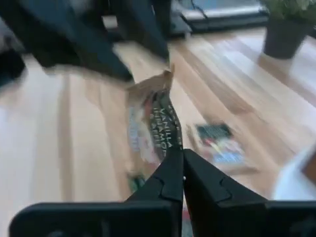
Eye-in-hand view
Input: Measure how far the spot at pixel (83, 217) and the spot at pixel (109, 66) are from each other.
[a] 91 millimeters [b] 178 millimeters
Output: a
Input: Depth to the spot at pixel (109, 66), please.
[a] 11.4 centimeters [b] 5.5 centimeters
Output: a
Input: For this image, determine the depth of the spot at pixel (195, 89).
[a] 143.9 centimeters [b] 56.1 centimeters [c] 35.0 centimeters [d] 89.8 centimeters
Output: c
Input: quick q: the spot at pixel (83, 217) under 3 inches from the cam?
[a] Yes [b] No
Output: a
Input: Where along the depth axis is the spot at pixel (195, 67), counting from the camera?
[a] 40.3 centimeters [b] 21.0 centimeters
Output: a
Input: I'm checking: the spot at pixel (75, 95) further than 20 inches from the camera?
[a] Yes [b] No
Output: b
